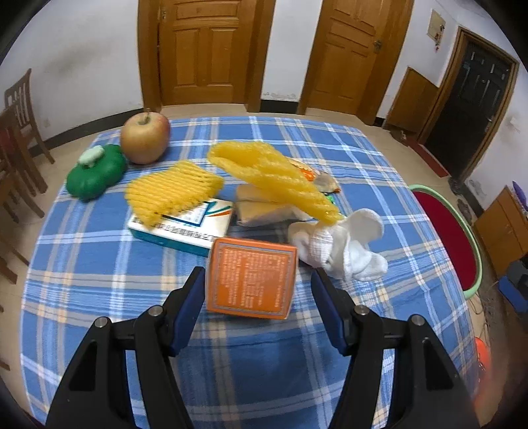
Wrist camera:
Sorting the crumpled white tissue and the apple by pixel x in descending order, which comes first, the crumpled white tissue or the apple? The crumpled white tissue.
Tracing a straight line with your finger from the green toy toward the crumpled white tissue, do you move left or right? Right.
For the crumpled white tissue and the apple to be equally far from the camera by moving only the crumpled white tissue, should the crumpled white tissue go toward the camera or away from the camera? Away from the camera.
